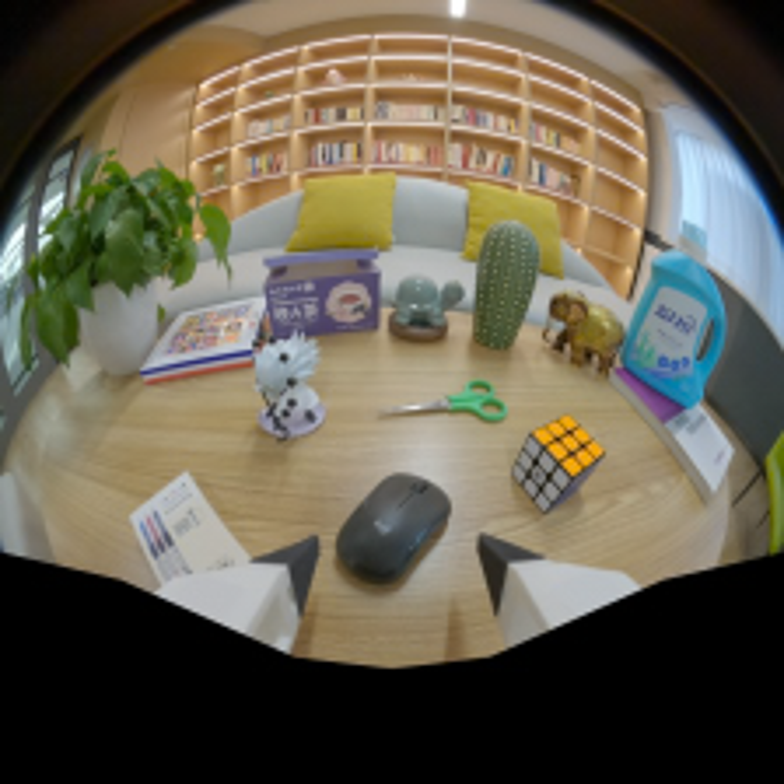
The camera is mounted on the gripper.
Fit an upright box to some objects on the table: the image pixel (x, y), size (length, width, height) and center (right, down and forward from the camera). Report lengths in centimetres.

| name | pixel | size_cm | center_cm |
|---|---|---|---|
| black computer mouse | [404, 512] | [8.3, 5.1, 3.4] | [0.1, 9.4, 19.6] |
| rubik's cube | [558, 456] | [5.6, 5.5, 5.4] | [13.7, 6.3, 22.4] |

